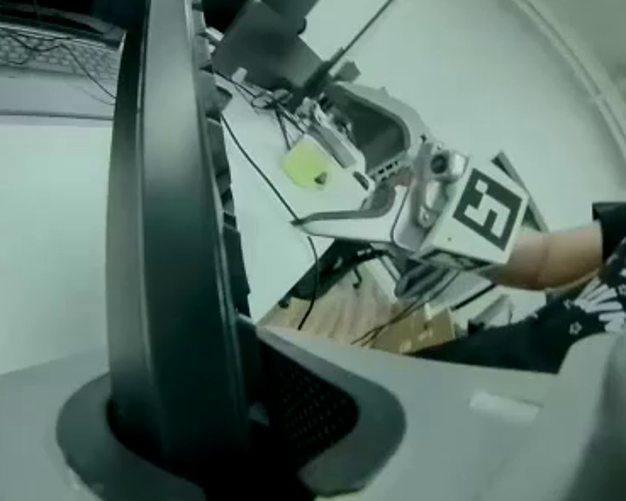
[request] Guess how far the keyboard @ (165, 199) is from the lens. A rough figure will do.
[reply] 6 cm
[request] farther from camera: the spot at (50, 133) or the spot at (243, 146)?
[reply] the spot at (243, 146)
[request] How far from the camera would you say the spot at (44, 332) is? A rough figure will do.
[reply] 11 cm
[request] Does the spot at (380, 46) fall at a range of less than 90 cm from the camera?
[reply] nope
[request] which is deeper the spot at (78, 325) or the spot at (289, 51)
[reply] the spot at (289, 51)
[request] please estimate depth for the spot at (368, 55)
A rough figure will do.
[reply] 207 cm
